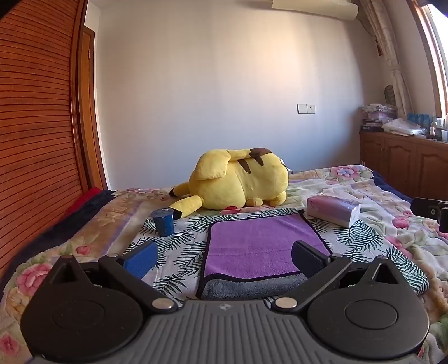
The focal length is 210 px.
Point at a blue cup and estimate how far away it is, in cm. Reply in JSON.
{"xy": [163, 222], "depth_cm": 56.3}
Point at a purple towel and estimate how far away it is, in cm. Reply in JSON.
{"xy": [258, 246], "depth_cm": 48.6}
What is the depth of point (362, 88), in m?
1.56
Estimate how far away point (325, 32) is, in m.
1.40
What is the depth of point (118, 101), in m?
1.62
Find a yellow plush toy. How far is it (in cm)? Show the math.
Pixel: (238, 182)
Opposite edges: (188, 180), (288, 177)
Size in the image = sqrt((288 - 188)**2 + (180 - 177)**2) = 100 px
Actual size ~ 38.4 cm
Depth = focal length * actual size / size in the image = 210 * 38.4 / 100 = 80.6 cm
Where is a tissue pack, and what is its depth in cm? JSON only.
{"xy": [333, 210], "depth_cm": 54.5}
